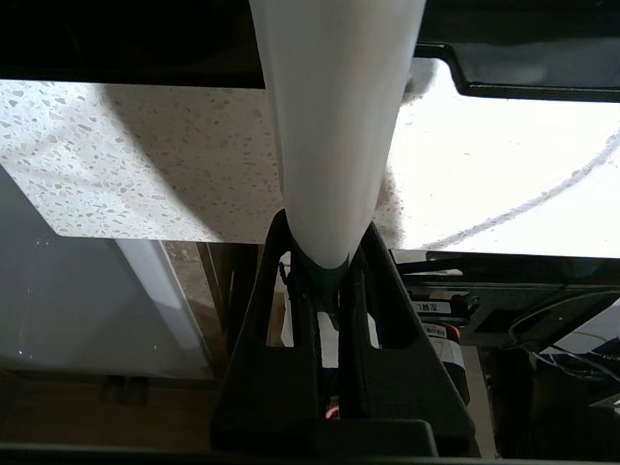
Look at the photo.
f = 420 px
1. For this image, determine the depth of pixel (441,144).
The camera is 7.7 inches from pixel (441,144).
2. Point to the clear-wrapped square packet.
I don't see a clear-wrapped square packet.
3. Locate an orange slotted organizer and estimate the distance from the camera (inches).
I don't see an orange slotted organizer.
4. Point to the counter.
(130,161)
